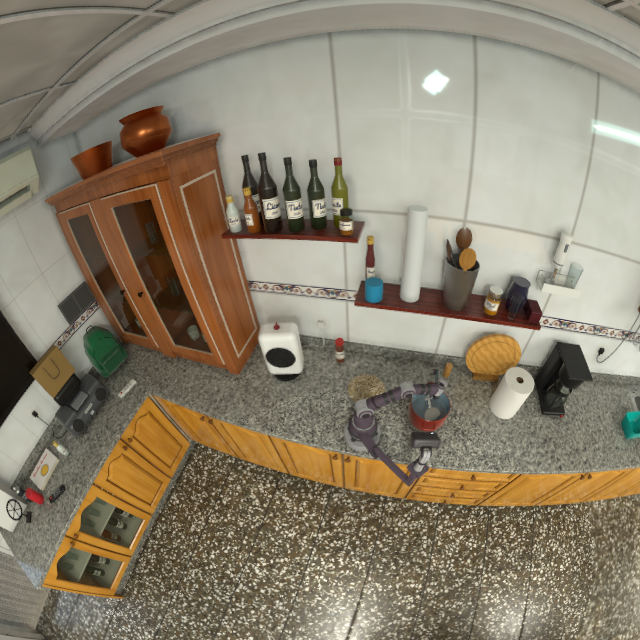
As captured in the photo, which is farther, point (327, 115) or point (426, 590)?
point (426, 590)

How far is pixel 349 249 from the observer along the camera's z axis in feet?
4.295

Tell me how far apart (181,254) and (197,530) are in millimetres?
1928

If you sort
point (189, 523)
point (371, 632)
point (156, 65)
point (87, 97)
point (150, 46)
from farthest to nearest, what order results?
point (189, 523) → point (371, 632) → point (87, 97) → point (156, 65) → point (150, 46)

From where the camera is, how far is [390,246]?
123.7 centimetres

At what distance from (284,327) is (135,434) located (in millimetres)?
1230

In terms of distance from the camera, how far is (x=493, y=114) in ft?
2.401

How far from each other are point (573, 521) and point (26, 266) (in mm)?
4209

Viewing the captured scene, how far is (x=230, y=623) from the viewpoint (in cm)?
108.8

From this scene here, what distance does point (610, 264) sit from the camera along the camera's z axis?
868 millimetres

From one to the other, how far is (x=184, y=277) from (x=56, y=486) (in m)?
1.549

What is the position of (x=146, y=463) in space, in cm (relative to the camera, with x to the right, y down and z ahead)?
(-119.1, 98.5, 158.2)

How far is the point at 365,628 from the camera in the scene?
1.057m

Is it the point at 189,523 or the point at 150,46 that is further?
the point at 189,523

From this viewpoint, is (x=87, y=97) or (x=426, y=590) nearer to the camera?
(x=87, y=97)

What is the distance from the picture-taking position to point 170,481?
6.134 ft

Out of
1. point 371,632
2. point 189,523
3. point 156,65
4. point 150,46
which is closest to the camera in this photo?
point 150,46

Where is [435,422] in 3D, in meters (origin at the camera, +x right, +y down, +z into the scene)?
(0.531, 0.471, 1.209)

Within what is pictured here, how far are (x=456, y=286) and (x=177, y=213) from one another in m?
1.158

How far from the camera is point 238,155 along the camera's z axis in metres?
1.130

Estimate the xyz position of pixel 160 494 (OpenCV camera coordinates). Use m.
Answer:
(-1.205, 1.318, 1.691)

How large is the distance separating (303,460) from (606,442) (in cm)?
182.4

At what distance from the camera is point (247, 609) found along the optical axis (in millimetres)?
1183
